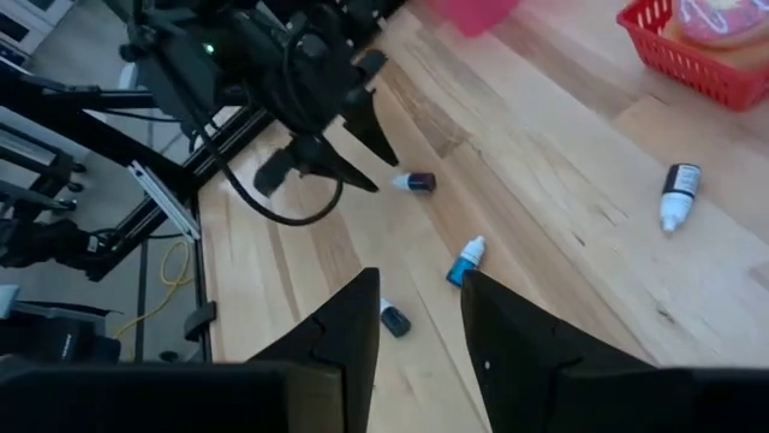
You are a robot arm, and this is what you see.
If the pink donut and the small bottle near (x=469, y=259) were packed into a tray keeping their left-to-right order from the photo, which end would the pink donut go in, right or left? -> right
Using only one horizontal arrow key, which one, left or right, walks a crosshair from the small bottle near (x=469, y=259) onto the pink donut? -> right
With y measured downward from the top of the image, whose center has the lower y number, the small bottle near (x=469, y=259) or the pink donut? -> the pink donut
